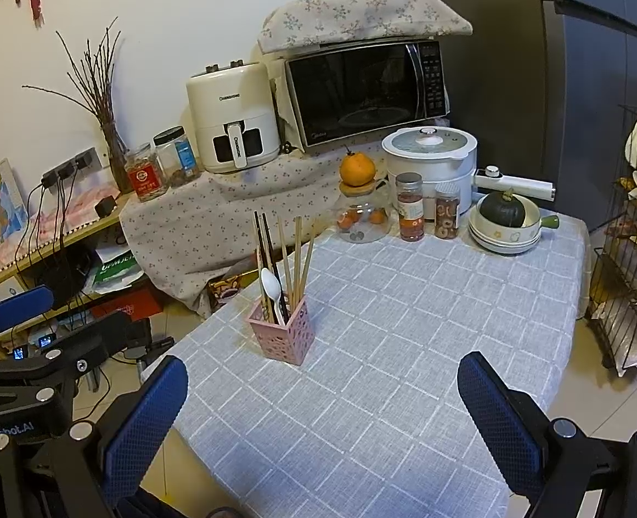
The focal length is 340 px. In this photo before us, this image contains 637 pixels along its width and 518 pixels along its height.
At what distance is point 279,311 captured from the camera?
0.539 metres

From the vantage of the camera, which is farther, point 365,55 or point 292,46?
point 365,55

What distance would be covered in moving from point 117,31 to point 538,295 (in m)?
1.362

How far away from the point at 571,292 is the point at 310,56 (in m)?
0.791

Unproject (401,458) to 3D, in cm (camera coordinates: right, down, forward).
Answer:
(11.0, 26.4, 38.3)

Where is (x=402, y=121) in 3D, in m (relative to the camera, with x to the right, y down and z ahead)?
(0.241, -0.395, 0.893)

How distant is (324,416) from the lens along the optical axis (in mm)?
460

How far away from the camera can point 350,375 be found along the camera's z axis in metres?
0.512

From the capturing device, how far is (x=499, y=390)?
0.087 metres

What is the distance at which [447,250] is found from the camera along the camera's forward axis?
0.701m

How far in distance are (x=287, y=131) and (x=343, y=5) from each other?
1.330 feet

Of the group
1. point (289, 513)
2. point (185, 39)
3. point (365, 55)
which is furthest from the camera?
point (185, 39)

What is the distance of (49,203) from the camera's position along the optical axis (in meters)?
0.923

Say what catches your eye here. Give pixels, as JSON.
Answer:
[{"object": "chopsticks", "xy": [298, 254]}]

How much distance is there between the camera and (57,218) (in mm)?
847

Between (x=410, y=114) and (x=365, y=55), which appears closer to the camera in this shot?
(x=365, y=55)

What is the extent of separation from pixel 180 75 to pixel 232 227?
55.4cm

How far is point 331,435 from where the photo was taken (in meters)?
0.433
